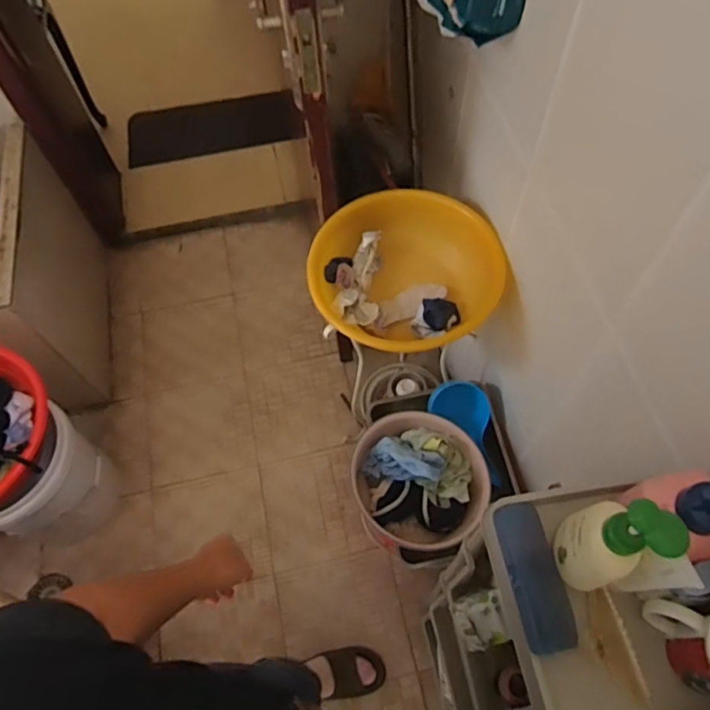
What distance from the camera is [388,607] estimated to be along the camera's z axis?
141.0 centimetres

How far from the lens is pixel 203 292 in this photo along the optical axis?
1933 mm

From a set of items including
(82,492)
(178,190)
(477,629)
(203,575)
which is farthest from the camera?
(178,190)

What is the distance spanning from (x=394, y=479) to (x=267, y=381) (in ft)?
2.323

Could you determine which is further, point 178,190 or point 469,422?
point 178,190

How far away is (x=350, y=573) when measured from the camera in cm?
146.6

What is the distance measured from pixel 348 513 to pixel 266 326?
669mm

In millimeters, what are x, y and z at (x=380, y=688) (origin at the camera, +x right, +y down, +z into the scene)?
(62, 806, 1327)

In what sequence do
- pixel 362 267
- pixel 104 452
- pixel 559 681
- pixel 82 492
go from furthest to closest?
pixel 104 452, pixel 82 492, pixel 362 267, pixel 559 681

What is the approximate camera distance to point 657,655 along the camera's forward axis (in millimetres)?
563

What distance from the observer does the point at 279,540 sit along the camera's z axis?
151.4 cm

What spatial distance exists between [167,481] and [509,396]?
100.6 cm

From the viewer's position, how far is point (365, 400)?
1611mm

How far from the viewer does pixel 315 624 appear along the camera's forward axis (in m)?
1.425

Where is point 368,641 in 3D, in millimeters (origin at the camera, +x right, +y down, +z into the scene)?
(36, 720, 1387)

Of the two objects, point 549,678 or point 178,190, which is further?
point 178,190

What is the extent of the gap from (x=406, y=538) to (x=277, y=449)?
604 mm

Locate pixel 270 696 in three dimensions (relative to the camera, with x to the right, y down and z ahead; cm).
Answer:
(-5.0, 20.1, 32.5)

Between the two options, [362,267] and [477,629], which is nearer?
[477,629]

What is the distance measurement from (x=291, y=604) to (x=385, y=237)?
0.964 meters

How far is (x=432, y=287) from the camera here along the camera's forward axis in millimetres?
1153

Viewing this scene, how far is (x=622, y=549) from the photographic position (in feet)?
1.611

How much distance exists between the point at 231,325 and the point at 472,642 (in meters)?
1.331
